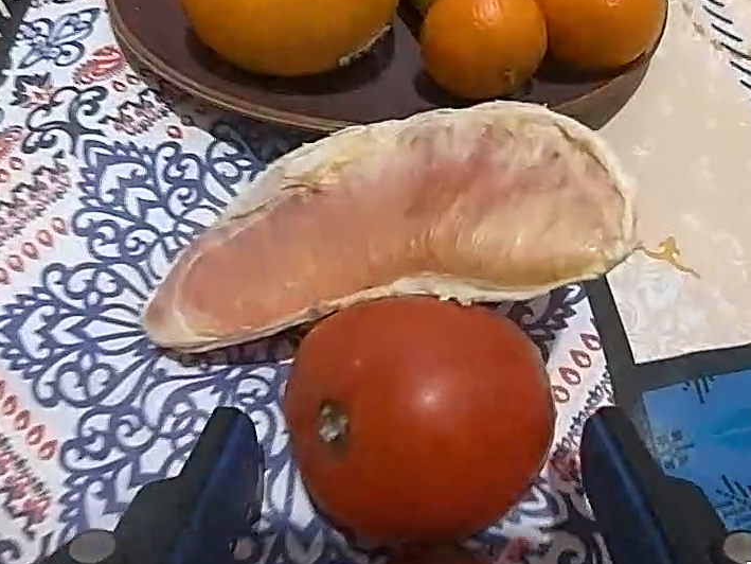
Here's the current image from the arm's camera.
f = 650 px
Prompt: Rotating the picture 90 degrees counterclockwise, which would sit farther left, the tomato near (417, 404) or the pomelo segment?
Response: the pomelo segment

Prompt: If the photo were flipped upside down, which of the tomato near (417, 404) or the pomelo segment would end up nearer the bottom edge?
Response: the pomelo segment

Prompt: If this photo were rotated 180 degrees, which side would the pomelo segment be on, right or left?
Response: left

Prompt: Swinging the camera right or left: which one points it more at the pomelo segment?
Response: right

